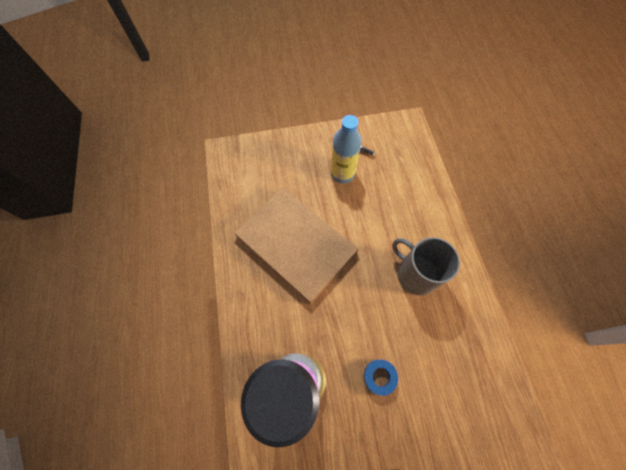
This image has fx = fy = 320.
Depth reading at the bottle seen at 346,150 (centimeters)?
63.8 cm.
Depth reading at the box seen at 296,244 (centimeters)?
66.7 cm.
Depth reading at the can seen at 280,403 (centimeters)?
21.3 cm.
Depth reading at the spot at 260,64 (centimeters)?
215.0 cm.
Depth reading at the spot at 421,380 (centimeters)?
59.5 cm.
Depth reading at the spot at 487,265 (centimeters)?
163.0 cm.
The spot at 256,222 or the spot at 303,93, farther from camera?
The spot at 303,93.
